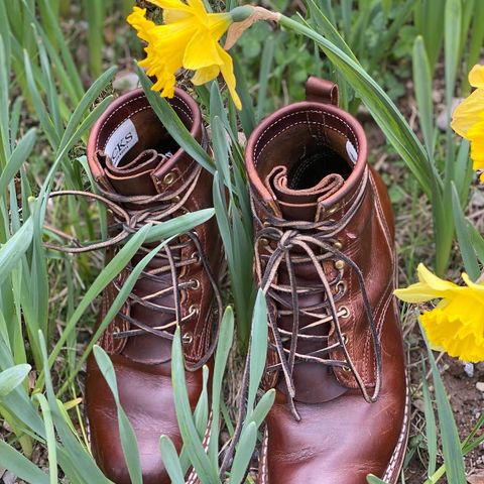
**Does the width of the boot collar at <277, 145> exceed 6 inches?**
no

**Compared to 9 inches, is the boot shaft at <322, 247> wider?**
no

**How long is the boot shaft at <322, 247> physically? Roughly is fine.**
9 inches

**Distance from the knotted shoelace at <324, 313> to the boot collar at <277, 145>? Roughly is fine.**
5 inches

